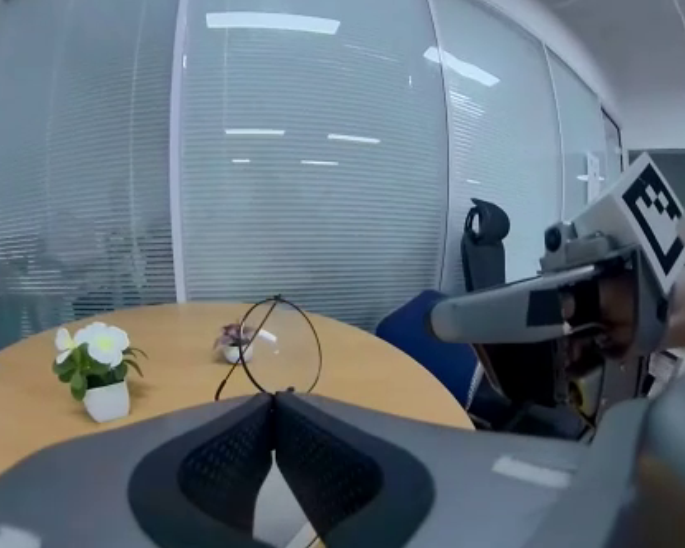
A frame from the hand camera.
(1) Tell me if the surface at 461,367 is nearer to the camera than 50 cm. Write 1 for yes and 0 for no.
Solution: 0
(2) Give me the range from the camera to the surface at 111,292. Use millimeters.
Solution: 663 mm
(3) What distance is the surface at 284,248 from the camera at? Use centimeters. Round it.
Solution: 89 cm
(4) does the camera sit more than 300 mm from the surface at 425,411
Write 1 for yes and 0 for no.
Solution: 1
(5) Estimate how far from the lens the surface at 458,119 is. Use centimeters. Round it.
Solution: 106 cm
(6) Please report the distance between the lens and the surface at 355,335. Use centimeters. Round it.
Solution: 67 cm
